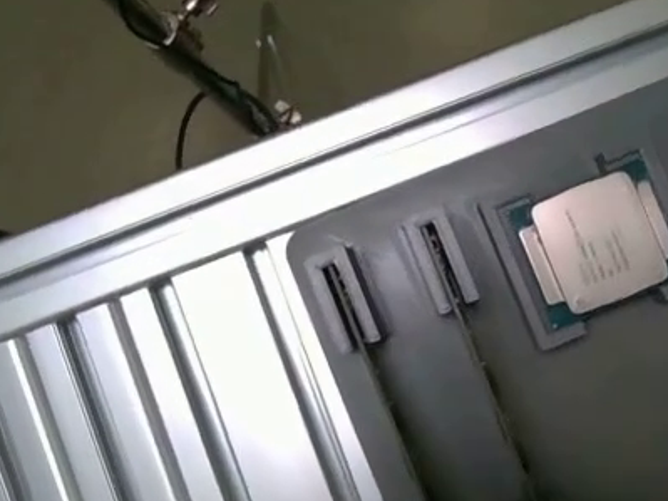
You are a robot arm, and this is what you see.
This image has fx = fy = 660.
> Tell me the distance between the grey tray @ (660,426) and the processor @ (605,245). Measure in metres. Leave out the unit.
0.069
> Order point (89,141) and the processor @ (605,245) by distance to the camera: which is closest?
processor @ (605,245)
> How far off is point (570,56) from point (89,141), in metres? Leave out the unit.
1.075
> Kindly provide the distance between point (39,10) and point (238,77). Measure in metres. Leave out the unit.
0.381
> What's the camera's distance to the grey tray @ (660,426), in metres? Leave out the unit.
0.222
